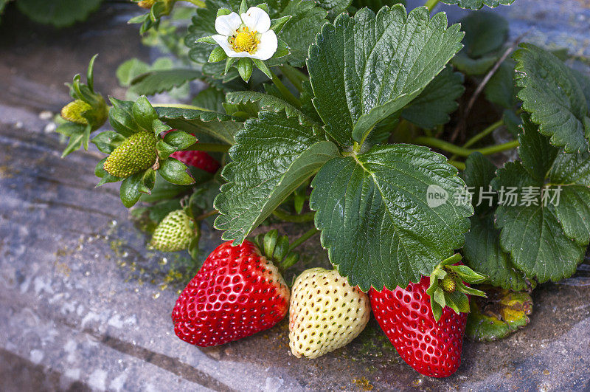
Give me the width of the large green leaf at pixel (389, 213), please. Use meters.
0.055 meters

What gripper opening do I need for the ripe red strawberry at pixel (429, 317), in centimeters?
3.7 centimeters

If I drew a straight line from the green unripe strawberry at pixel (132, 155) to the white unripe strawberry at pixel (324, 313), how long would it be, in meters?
0.092 meters

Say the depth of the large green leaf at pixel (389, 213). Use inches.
10.0 inches

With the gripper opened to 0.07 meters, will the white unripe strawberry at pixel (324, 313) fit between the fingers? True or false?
True

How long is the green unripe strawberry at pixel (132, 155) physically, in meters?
0.021 meters

